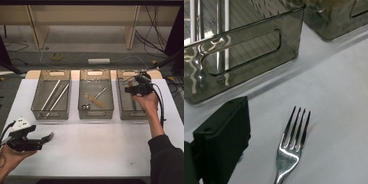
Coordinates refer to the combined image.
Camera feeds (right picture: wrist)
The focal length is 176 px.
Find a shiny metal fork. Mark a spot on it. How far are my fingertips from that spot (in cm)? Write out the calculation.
Where the fingertips would meet: pixel (314, 105), depth ≈ 11.4 cm
Shiny metal fork: pixel (290, 152), depth ≈ 17.4 cm
Forward = object depth − fingertip depth = 17.4 − 11.4 = 6.0 cm
Right of the fingertips ≈ -1.9 cm
Down from the fingertips ≈ 5.1 cm
Total distance = √(forward² + right² + down²) = √(6.0² + (-1.9)² + 5.1²) = 8.1 cm
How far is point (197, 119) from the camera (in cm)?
18.5
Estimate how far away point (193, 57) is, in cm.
14.9
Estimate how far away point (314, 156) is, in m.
0.174
